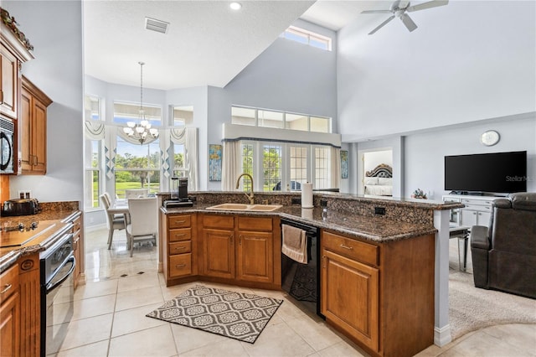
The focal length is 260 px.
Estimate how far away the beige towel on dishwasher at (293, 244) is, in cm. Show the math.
Edge pixels: (295, 227), (295, 261)
Physical size ≈ 32.4 cm
Size in pixels = 261 - 227 = 34 px
Depth = focal length × physical size / size in pixels = 260 × 32.4 / 34 = 247.8 cm
